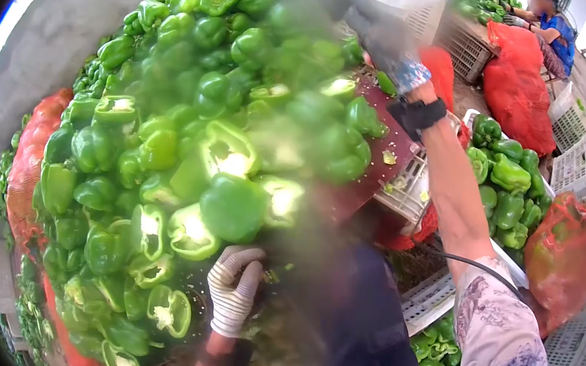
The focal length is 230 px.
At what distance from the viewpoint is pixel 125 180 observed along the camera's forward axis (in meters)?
0.328

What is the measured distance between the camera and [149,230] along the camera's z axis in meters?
0.320

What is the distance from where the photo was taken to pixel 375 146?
0.396 meters

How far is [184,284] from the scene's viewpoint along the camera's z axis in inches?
13.68

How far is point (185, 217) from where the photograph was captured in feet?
1.124

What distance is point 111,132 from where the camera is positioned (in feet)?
1.239

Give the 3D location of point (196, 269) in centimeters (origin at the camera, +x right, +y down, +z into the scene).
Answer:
(-17.4, 15.4, 35.8)

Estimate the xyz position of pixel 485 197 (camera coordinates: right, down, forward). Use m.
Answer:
(0.474, 0.037, 0.405)

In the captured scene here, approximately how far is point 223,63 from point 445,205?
1.598 feet

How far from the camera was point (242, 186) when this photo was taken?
0.322 metres

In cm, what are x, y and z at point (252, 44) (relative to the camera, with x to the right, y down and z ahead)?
(-8.0, -26.5, 36.7)

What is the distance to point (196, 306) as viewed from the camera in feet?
1.089

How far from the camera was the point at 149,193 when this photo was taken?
32.2 cm

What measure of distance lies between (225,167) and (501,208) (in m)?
0.617

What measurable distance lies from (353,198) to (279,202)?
133mm
